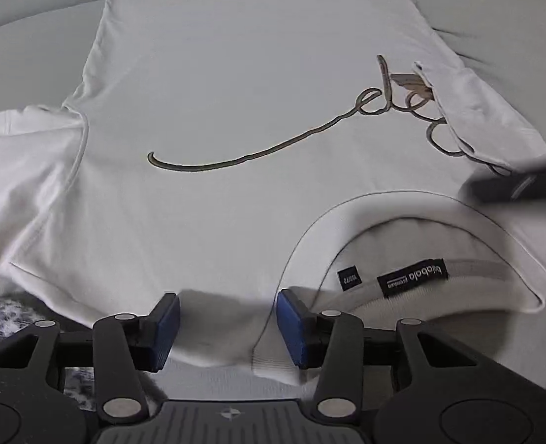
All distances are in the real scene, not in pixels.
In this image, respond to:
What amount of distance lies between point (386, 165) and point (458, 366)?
0.506ft

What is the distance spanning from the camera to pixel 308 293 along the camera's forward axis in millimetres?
159

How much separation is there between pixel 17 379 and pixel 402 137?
0.799 feet

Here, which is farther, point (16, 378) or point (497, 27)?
point (497, 27)

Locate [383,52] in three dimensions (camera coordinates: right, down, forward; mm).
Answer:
(113, -165, 323)

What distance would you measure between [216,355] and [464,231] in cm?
14.1

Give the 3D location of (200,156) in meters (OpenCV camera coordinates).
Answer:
(-0.045, -0.040, 0.220)

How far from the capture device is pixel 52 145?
212mm

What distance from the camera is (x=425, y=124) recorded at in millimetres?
245

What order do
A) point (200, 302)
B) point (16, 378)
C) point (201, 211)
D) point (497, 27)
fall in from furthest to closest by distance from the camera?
1. point (497, 27)
2. point (201, 211)
3. point (200, 302)
4. point (16, 378)

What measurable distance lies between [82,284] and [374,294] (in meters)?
0.136

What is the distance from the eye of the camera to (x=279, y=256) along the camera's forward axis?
173 millimetres

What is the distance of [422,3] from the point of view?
1.392ft

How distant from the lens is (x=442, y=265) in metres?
0.163

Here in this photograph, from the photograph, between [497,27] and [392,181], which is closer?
[392,181]

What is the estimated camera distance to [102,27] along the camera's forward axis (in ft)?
1.178

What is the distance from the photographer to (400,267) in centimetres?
16.6

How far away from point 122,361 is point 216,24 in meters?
0.370

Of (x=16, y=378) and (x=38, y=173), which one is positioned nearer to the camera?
(x=16, y=378)

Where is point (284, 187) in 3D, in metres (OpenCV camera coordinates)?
(0.006, -0.019, 0.203)

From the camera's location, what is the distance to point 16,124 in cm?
23.7

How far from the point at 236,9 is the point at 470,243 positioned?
359 millimetres

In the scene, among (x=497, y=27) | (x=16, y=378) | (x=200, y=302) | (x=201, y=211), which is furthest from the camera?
(x=497, y=27)
